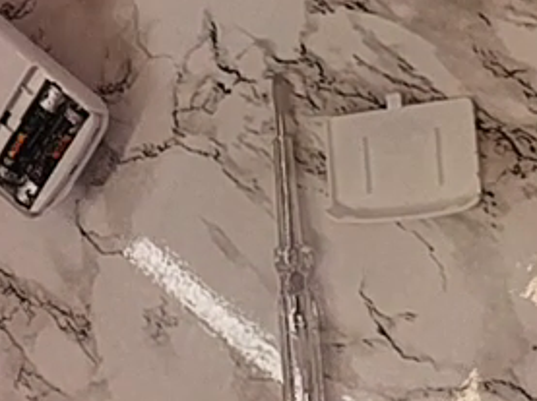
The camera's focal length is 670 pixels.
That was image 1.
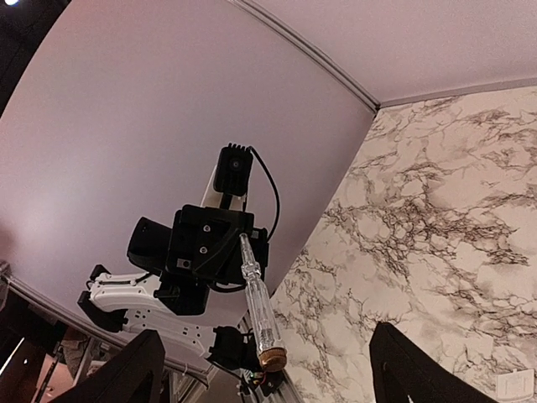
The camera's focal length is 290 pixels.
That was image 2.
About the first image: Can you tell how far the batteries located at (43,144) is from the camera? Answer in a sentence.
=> The depth at the batteries located at (43,144) is 22.1 cm.
